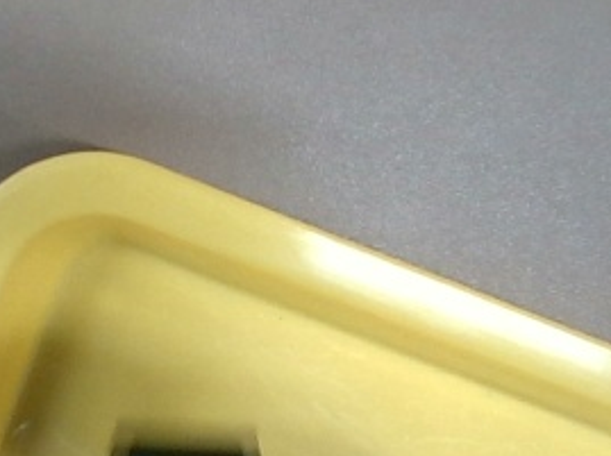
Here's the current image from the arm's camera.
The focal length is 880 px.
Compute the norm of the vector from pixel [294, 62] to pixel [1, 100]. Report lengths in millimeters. My estimate is 76mm.
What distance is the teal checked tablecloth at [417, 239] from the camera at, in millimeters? I don't see any teal checked tablecloth in this image.
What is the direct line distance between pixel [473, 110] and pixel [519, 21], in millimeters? Straight line: 25mm.
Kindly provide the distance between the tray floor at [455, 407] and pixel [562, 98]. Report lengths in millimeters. My estimate is 86mm.
